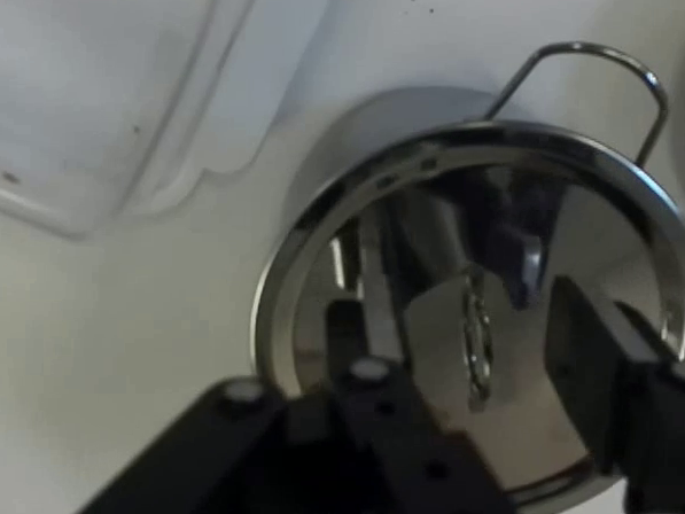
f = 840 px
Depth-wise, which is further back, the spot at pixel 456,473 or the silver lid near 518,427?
The silver lid near 518,427.
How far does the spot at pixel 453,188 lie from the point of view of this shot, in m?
~0.180 m.
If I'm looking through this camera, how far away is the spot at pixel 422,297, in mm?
~180 mm.
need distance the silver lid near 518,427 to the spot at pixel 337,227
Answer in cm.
~5.8 cm.
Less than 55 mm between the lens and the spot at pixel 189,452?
Nope.
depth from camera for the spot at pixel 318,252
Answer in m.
~0.183 m.
